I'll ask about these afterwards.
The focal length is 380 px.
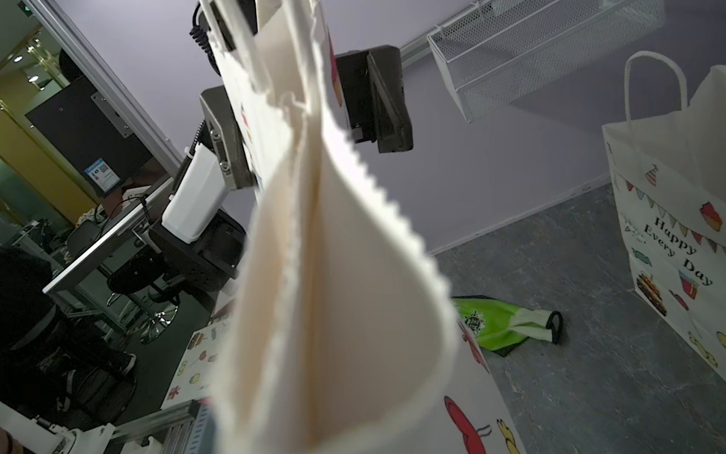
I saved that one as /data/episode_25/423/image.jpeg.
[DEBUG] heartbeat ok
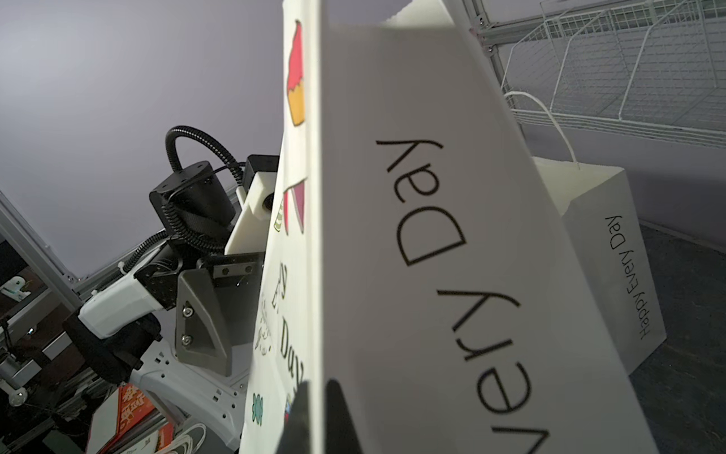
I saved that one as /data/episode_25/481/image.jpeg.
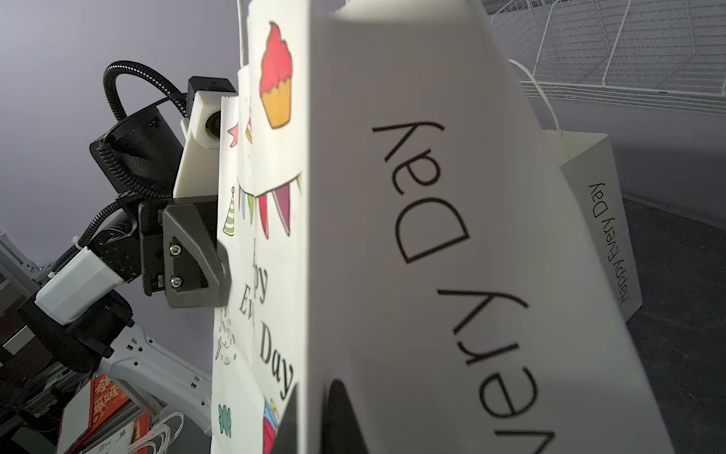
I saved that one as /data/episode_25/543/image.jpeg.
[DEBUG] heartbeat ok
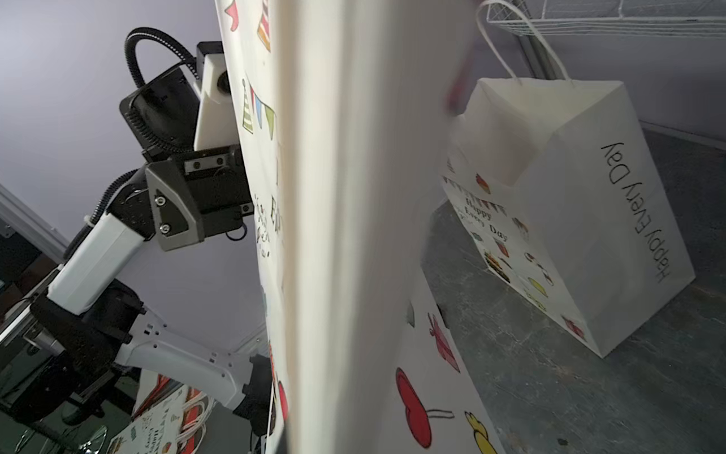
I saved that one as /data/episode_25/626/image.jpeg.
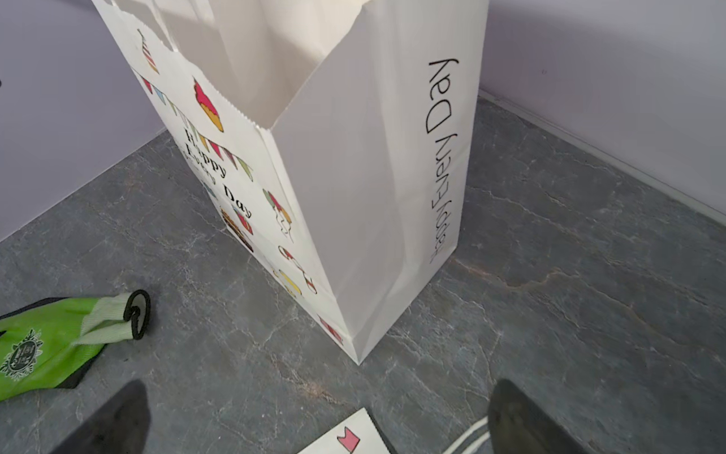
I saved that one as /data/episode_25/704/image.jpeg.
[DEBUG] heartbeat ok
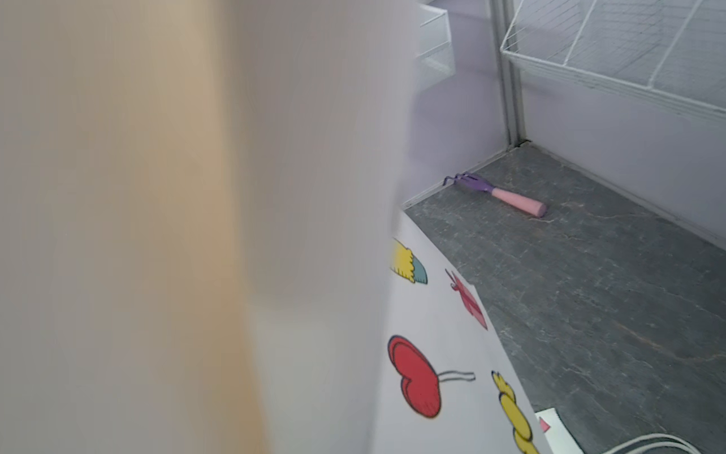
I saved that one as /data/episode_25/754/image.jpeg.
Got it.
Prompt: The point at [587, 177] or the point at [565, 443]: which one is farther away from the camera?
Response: the point at [587, 177]

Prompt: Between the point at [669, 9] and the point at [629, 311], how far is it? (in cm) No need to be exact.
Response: 38 cm

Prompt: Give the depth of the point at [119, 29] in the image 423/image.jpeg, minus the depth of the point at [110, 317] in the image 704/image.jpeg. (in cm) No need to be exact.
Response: 27 cm

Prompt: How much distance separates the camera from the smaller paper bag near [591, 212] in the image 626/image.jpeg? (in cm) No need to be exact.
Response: 42 cm

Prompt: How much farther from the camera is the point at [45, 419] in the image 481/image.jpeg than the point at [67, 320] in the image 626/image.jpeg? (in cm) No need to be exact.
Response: 70 cm

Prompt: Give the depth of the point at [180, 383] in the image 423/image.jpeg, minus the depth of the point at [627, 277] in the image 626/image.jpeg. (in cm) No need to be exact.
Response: 49 cm

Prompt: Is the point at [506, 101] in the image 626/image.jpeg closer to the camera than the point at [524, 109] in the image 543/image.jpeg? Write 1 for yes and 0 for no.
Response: 0

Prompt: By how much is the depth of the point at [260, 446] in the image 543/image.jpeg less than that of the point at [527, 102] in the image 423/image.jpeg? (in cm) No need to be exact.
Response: 65 cm

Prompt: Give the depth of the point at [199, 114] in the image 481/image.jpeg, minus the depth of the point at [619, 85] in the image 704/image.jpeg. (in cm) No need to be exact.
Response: 33 cm

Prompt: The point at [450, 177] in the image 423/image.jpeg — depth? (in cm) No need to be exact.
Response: 79 cm

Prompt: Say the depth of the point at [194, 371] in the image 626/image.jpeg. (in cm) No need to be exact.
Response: 54 cm

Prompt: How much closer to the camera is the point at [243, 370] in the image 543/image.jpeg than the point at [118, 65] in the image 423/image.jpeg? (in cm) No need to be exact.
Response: 49 cm

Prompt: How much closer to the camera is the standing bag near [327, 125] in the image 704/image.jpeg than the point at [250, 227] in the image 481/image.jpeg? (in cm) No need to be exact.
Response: 13 cm

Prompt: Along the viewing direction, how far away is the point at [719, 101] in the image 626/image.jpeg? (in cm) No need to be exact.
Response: 57 cm

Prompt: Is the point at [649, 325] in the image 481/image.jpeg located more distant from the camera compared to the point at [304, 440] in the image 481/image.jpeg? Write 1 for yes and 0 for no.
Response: 1

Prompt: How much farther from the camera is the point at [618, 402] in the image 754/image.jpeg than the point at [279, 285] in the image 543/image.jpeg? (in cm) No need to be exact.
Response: 40 cm

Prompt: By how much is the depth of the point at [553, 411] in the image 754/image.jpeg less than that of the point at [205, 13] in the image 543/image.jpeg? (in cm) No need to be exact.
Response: 11 cm

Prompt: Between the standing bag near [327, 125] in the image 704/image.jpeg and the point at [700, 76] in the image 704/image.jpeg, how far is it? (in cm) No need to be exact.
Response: 34 cm

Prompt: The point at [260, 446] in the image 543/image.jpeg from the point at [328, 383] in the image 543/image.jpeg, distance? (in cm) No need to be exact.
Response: 3 cm

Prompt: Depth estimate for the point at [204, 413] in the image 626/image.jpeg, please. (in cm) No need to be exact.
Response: 85 cm

